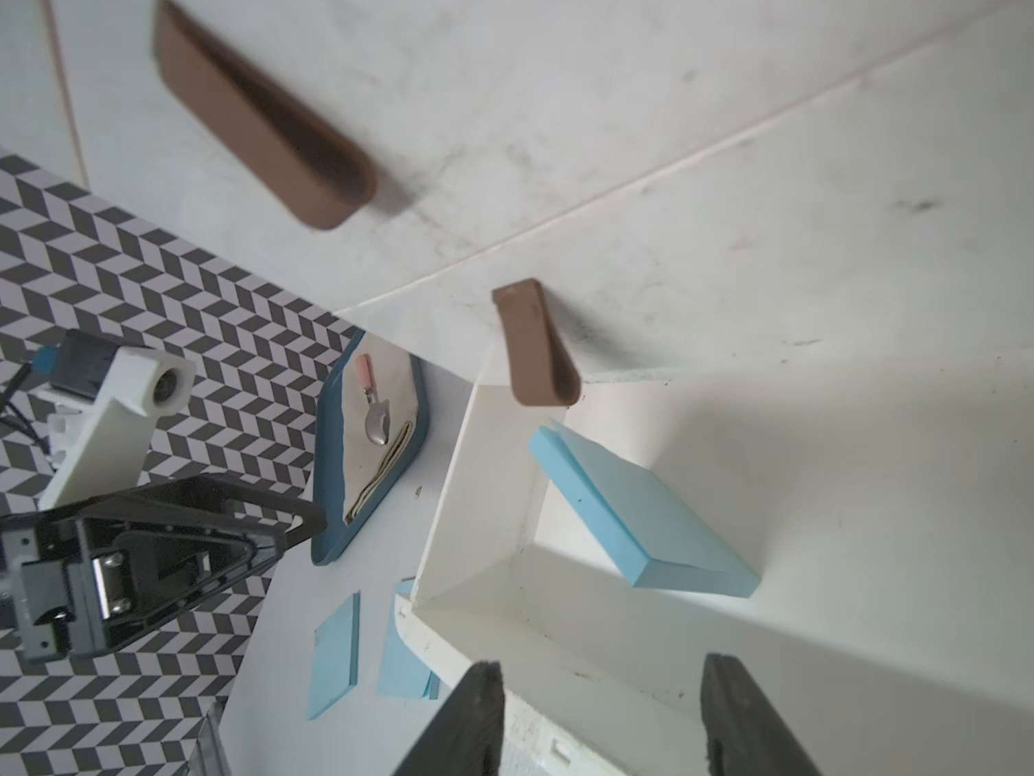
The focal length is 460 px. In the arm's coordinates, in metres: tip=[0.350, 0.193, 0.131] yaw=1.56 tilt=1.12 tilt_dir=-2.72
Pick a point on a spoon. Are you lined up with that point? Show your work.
Spoon: at (380, 413)
Going straight down, the gripper lands at: (771, 679)
Error right in the image ≈ -0.363 m
Error up in the image ≈ 0.227 m
Image right, in the arm's axes = (cos(yaw), sin(yaw)) = (cos(1.56), sin(1.56)) = (0.011, 1.000)
Image up, in the arm's axes = (-sin(yaw), cos(yaw)) = (-1.000, 0.011)
Move = error right × image right + error up × image up = -0.363 × (0.011, 1.000) + 0.227 × (-1.000, 0.011) = (-0.231, -0.361) m
New position = tip + move = (0.350, 0.193) + (-0.231, -0.361) = (0.119, -0.168) m
Length of the move = √((-0.231)² + (-0.361)²) = 0.429 m
Lined up (within 0.02 m)? 0.429 ≥ 0.02, so no
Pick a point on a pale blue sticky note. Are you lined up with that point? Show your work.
Pale blue sticky note: at (334, 673)
Going straight down, the gripper lands at: (771, 679)
Error right in the image ≈ -0.383 m
Error up in the image ≈ 0.000 m
Image right, in the arm's axes = (cos(yaw), sin(yaw)) = (cos(1.56), sin(1.56)) = (0.011, 1.000)
Image up, in the arm's axes = (-sin(yaw), cos(yaw)) = (-1.000, 0.011)
Move = error right × image right + error up × image up = -0.383 × (0.011, 1.000) + 0.000 × (-1.000, 0.011) = (-0.004, -0.383) m
New position = tip + move = (0.350, 0.193) + (-0.004, -0.383) = (0.346, -0.190) m
Length of the move = √((-0.004)² + (-0.383)²) = 0.383 m
Lined up (within 0.02 m)? 0.383 ≥ 0.02, so no
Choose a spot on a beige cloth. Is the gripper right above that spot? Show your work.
Beige cloth: at (366, 461)
Going straight down, the gripper lands at: (771, 679)
Error right in the image ≈ -0.376 m
Error up in the image ≈ 0.179 m
Image right, in the arm's axes = (cos(yaw), sin(yaw)) = (cos(1.56), sin(1.56)) = (0.011, 1.000)
Image up, in the arm's axes = (-sin(yaw), cos(yaw)) = (-1.000, 0.011)
Move = error right × image right + error up × image up = -0.376 × (0.011, 1.000) + 0.179 × (-1.000, 0.011) = (-0.183, -0.374) m
New position = tip + move = (0.350, 0.193) + (-0.183, -0.374) = (0.167, -0.181) m
Length of the move = √((-0.183)² + (-0.374)²) = 0.416 m
Lined up (within 0.02 m)? 0.416 ≥ 0.02, so no
